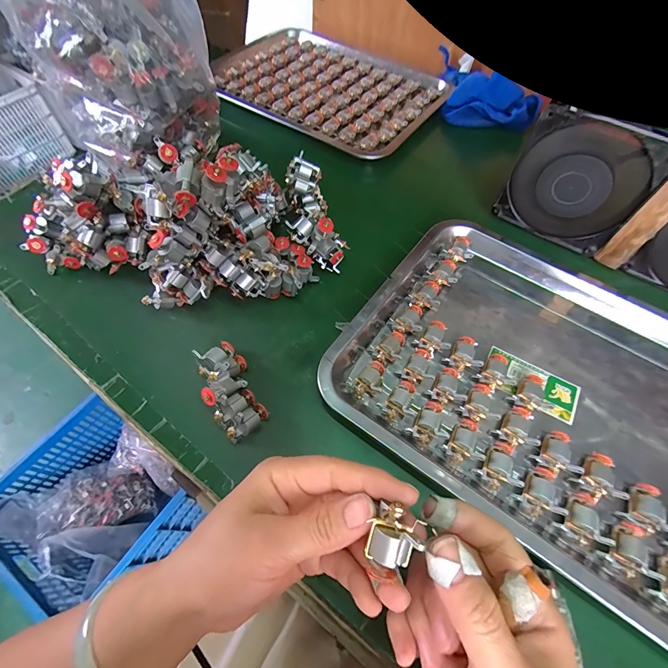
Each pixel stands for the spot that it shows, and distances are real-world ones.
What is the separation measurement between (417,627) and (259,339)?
0.23m

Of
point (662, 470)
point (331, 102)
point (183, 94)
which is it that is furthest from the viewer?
point (331, 102)

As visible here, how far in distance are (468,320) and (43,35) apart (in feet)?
1.38

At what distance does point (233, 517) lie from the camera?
17.1 cm

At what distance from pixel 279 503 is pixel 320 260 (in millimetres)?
242

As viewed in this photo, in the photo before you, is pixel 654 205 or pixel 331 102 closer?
pixel 654 205

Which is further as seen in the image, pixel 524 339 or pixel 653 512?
pixel 524 339

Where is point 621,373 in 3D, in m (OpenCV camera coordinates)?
(0.258, 0.035, 0.312)

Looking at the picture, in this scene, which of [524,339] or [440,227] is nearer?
[524,339]

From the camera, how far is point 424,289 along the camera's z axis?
1.110 ft

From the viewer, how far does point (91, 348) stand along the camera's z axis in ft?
1.02

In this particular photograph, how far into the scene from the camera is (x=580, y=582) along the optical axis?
0.696 feet

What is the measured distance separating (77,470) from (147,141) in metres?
0.87

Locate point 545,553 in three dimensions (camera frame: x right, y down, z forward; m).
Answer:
(0.133, 0.139, 0.219)

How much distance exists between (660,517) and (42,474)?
3.563 feet

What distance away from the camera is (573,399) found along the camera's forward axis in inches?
11.70

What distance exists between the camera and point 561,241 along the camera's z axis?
0.39 metres

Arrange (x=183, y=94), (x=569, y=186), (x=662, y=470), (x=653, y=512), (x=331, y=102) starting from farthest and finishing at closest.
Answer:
(x=331, y=102), (x=569, y=186), (x=183, y=94), (x=662, y=470), (x=653, y=512)

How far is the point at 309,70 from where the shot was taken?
1.828 feet

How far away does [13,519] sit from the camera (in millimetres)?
761

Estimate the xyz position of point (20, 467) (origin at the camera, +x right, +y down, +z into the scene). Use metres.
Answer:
(-0.672, 0.286, 0.744)

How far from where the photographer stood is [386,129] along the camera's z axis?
1.568 feet

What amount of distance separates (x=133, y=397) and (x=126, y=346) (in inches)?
2.01
